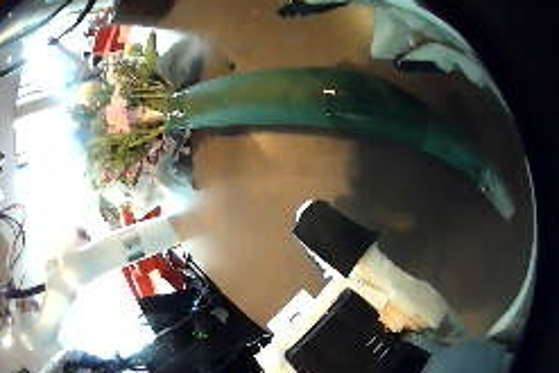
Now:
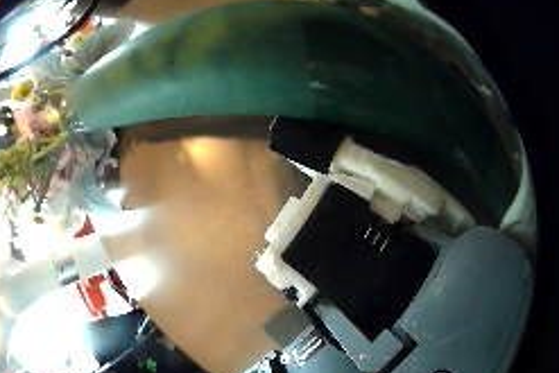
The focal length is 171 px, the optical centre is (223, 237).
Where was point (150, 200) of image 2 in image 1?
[220, 182]
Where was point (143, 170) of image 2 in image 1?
[215, 158]
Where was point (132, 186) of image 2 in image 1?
[203, 170]
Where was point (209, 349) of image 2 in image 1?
[263, 307]
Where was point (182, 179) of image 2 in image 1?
[252, 164]
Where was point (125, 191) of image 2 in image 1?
[196, 174]
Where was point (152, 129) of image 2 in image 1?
[224, 129]
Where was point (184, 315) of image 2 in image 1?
[244, 276]
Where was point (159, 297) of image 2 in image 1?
[222, 264]
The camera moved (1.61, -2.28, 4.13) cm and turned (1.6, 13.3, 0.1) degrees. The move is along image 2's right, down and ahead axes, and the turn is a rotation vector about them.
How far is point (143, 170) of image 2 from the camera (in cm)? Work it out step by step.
In image 1: (215, 158)
Lens distortion: too large to triangulate
Depth: about 11.7 cm
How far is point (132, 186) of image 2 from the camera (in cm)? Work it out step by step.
In image 1: (203, 170)
Lens distortion: too large to triangulate
Depth: about 13.3 cm
